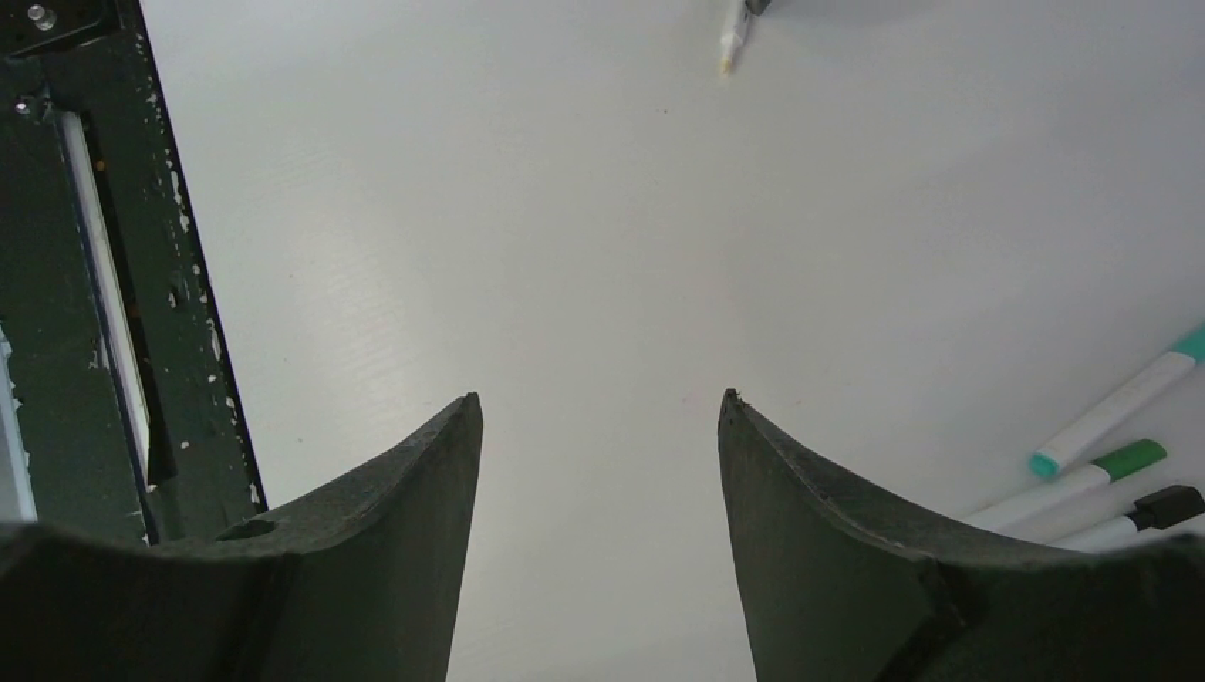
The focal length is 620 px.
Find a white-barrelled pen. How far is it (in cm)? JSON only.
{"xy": [738, 31], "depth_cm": 34.3}
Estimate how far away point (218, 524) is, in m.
0.33
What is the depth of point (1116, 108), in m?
0.33
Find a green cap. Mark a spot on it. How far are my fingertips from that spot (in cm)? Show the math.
Where the fingertips would meet: at (600, 410), depth ≈ 14.9 cm
Green cap: at (1127, 461), depth ≈ 29.7 cm
Ahead = object depth - fingertip depth = 29.7 - 14.9 = 14.8 cm
Right of the fingertips ≈ 25.7 cm
Down from the fingertips ≈ 4.2 cm
Straight-line distance = √(ahead² + right² + down²) = √(14.8² + 25.7² + 4.2²) = 30.0 cm
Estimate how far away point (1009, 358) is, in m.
0.31
